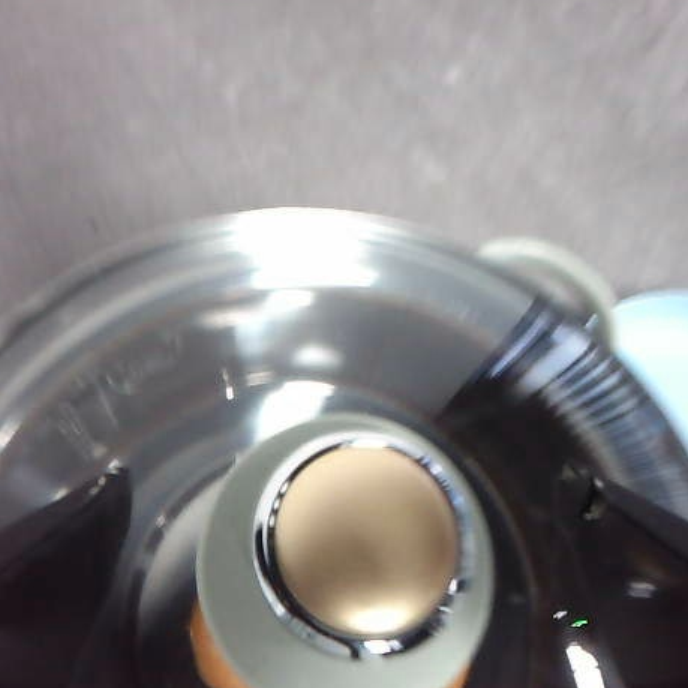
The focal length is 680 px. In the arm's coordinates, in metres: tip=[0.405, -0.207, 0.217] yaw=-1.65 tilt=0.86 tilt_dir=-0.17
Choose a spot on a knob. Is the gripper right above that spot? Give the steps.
Knob: pixel (364, 550)
Going straight down, the gripper lands at: (336, 510)
Gap right in the image: about 0.007 m
Gap up in the image: about -0.008 m
Image right, in the arm's axes = (cos(yaw), sin(yaw)) = (cos(-1.65), sin(-1.65)) = (-0.079, -0.997)
Image up, in the arm's axes = (-sin(yaw), cos(yaw)) = (0.997, -0.079)
Move = gap right * image right + gap up * image up = 0.007 * (-0.079, -0.997) + (-0.008) * (0.997, -0.079) = (-0.009, -0.006) m
New position = tip + move = (0.405, -0.207) + (-0.009, -0.006) = (0.396, -0.213) m
Distance to move = sqrt((-0.009)^2 + (-0.006)^2) = 0.011 m
Lined up (within 0.02 m)? 0.011 < 0.02, so yes
